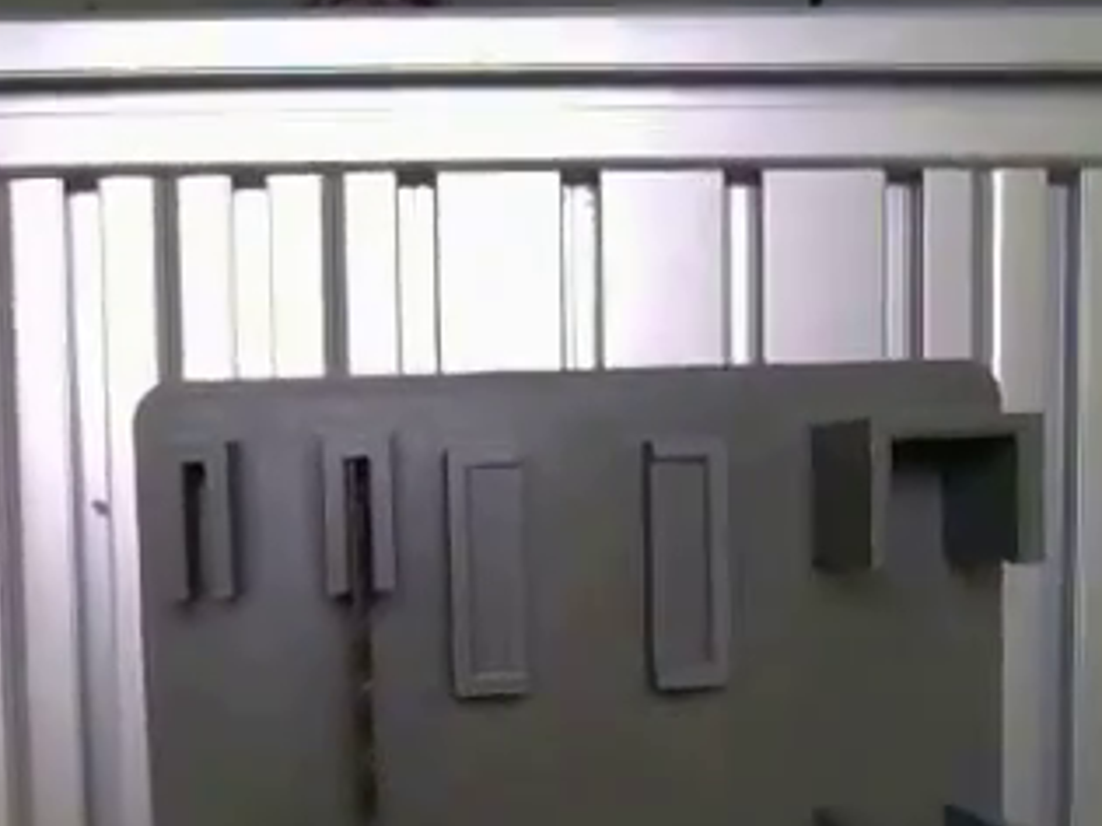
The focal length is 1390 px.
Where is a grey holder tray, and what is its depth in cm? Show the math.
Location: (676, 617)
Opposite edges: (152, 754), (995, 754)
Size in pixels = 995 − 152 = 843 px
Real size ≈ 20.4 cm
Distance = focal length × real size ÷ size in pixels = 1390 × 20.4 ÷ 843 = 33.6 cm
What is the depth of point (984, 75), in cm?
33.3
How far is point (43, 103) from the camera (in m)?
0.328
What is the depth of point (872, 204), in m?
0.333
